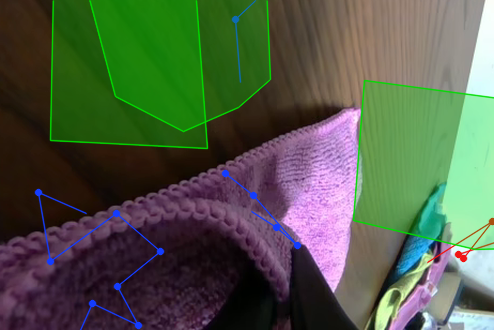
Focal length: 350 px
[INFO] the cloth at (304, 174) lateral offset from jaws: 10 millimetres right
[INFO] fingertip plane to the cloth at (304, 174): 41 millimetres
